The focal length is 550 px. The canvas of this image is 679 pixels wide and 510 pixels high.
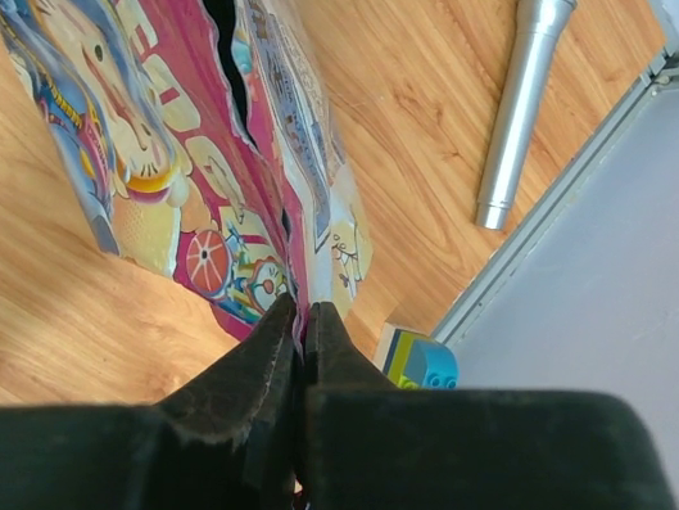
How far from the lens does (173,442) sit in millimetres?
41

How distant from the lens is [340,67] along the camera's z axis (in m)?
0.43

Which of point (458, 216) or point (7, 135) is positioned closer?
point (7, 135)

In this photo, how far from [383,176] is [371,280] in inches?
3.52

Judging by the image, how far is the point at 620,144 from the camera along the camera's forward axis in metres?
0.61

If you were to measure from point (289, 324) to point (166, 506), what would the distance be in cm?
8.4

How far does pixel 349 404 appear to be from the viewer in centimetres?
3.4

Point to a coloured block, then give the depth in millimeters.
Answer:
(419, 360), 436 millimeters

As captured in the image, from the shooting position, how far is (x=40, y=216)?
0.36m

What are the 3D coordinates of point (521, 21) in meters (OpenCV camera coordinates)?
(0.158, -0.203, 0.474)

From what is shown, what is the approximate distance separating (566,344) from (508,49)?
0.27 m

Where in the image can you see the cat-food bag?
(136, 131)

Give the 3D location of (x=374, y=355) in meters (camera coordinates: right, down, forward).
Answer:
(0.030, 0.088, 0.489)

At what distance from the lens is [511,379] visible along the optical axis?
0.51 m

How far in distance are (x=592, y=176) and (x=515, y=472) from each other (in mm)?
640

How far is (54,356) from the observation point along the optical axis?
37.9 cm

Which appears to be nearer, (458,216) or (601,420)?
(601,420)

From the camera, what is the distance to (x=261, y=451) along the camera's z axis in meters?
0.06

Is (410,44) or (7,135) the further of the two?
(410,44)
